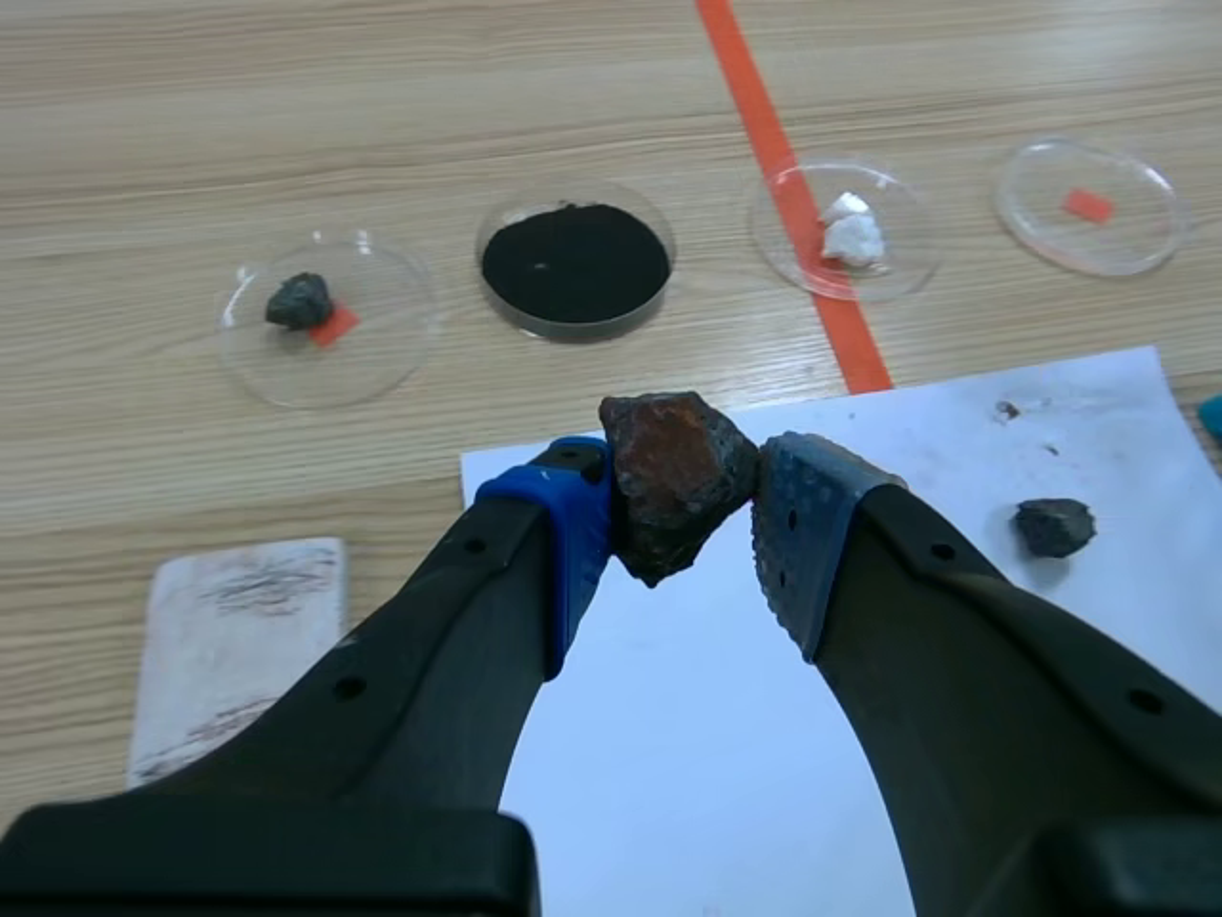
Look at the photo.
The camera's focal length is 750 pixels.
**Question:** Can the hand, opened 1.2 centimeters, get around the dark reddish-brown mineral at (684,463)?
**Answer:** no

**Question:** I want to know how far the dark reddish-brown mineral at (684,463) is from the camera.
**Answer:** 12.1 centimeters

